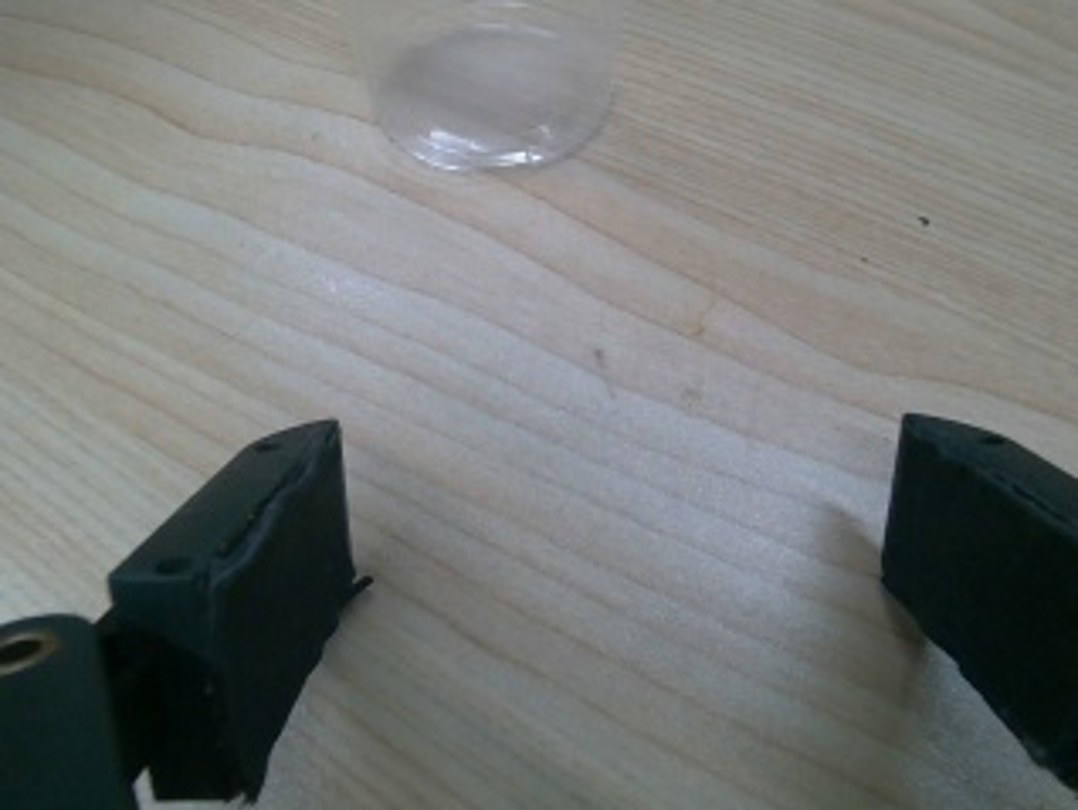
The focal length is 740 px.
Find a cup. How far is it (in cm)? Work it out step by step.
Location: (483, 69)
Endpoints: (367, 84), (608, 84)
Apparent span = 608 - 367 = 241 px
Real span: about 5.1 cm
Distance from the camera = focal length * real span / apparent span = 740 * 5.1 / 241 = 15.7 cm
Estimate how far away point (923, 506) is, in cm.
8.1
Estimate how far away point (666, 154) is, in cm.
14.4
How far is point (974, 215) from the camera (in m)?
0.136
